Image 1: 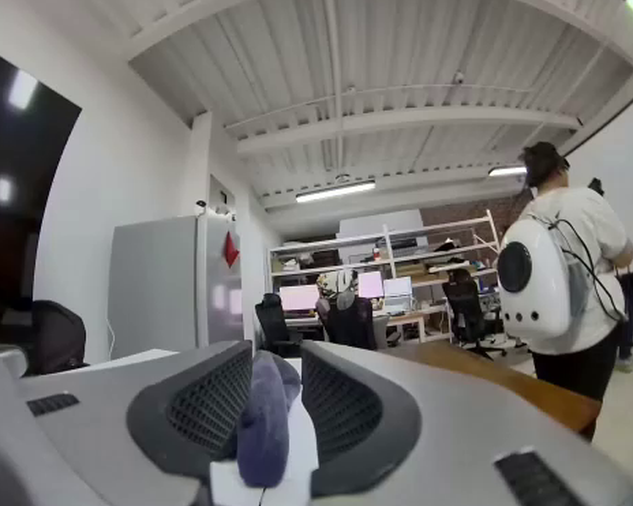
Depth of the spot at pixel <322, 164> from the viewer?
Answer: 299 centimetres
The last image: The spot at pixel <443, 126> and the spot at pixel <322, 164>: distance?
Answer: 183 centimetres
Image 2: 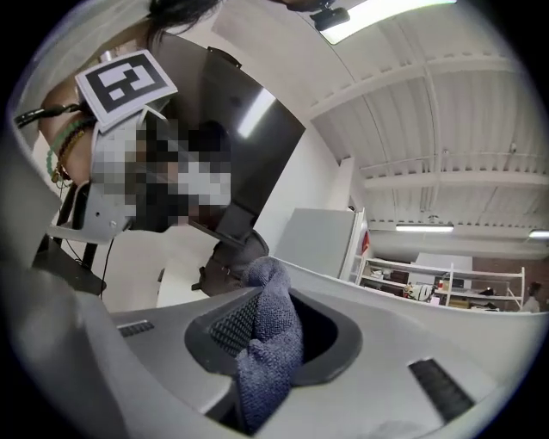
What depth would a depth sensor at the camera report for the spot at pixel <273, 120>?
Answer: 51 centimetres
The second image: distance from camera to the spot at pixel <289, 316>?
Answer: 8 centimetres
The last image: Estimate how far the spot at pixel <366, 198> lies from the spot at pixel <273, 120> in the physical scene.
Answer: 232 centimetres
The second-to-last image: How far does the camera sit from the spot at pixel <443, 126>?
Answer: 237 centimetres
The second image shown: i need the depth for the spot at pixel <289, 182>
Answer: 115 centimetres
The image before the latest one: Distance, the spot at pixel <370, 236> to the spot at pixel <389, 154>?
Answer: 132 centimetres
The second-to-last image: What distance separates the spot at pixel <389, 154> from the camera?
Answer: 295 centimetres
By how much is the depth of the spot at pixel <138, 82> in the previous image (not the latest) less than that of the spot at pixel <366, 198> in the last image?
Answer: 126 centimetres
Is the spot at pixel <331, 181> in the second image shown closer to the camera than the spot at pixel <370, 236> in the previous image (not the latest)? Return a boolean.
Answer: true
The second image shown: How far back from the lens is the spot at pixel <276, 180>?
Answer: 52 centimetres
